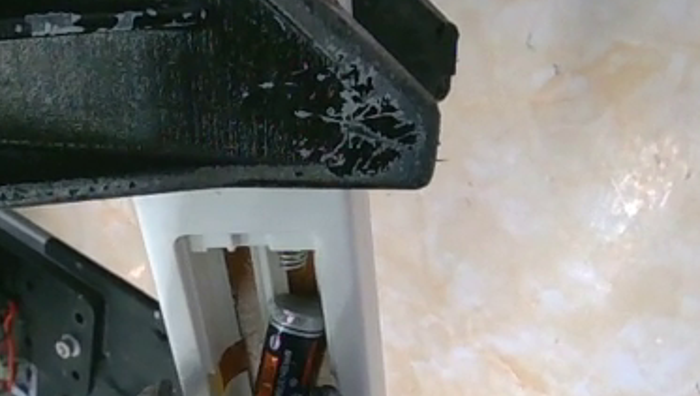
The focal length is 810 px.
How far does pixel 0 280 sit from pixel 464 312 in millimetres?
276

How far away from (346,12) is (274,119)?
0.02 meters

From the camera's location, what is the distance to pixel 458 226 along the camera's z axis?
11.81 inches

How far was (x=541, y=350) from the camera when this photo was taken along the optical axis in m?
0.30

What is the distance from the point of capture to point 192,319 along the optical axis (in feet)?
0.44

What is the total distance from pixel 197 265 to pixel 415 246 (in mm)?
186

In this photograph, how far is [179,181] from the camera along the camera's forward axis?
11.1cm

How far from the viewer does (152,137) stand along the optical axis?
0.364 feet

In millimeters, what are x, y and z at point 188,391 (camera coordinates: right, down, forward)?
(-30, 35, 144)

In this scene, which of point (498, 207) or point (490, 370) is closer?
point (498, 207)

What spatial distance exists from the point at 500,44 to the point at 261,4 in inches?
7.23

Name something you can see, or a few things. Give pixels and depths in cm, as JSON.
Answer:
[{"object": "remote", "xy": [357, 308], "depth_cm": 13.1}]

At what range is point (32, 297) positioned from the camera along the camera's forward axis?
0.43 meters

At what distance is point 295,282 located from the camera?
5.42 inches

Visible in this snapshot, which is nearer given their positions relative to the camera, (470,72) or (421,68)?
(421,68)

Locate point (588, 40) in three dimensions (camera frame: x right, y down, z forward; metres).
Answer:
(0.071, -0.047, 0.260)

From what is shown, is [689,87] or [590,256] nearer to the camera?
[689,87]

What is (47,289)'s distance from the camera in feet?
1.39
